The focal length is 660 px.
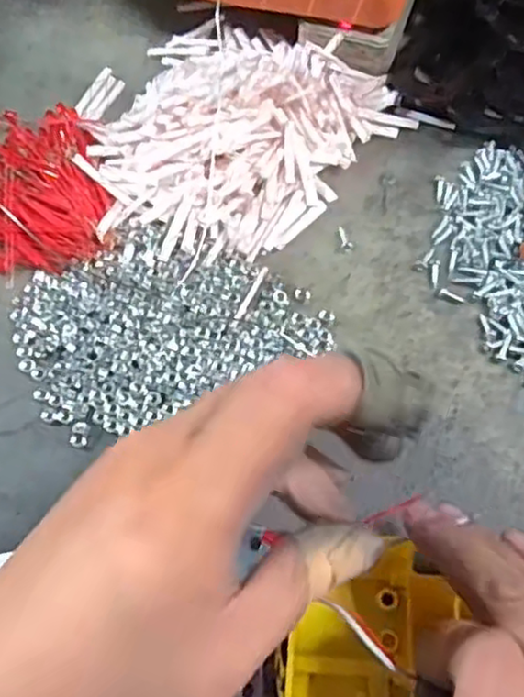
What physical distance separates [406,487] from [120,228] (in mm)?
186

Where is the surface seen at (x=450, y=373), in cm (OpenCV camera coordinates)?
(8.9, 1.2, 31.4)

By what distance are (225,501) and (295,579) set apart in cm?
4.9

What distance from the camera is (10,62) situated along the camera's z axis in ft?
1.241

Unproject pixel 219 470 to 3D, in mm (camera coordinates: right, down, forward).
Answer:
(-10, 28, 158)

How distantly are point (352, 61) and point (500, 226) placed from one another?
123mm

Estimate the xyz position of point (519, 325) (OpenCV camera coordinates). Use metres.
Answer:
(0.122, -0.011, 0.311)

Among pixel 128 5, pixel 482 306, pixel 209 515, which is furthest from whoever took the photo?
pixel 128 5

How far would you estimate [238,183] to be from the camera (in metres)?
0.331

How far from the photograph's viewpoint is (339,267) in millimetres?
331

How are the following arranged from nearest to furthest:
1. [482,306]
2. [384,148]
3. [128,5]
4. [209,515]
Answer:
[209,515] < [482,306] < [384,148] < [128,5]

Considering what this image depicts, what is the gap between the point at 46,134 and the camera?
1.158 feet

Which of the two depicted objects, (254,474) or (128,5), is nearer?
(254,474)

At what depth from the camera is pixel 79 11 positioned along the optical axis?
39.0 cm

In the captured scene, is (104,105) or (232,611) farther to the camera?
(104,105)

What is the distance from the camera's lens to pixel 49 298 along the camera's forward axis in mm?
327

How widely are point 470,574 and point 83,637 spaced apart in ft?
0.395

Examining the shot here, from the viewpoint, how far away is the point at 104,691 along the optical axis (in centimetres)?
16.1

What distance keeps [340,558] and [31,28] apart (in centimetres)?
35.1

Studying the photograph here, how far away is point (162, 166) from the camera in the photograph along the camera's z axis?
1.101 feet

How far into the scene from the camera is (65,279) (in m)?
0.328

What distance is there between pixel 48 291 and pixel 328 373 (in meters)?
0.208

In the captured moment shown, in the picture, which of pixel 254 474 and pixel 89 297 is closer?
pixel 254 474
